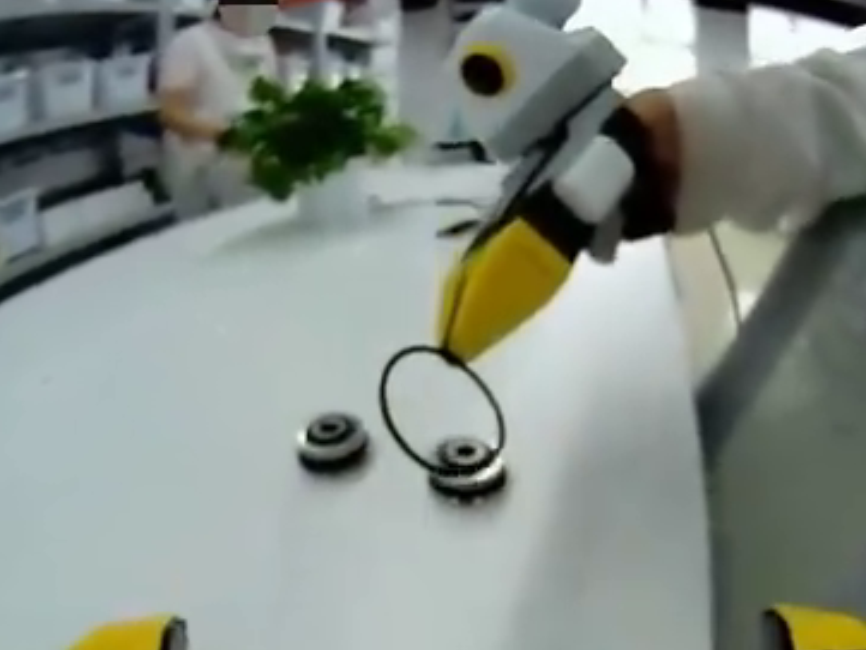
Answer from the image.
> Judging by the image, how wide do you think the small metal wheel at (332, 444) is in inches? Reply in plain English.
Side to side, the width of the small metal wheel at (332, 444) is about 1.6 in.
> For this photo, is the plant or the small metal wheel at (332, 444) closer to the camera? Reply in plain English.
Between the plant and the small metal wheel at (332, 444), the one that comes first in depth is the small metal wheel.
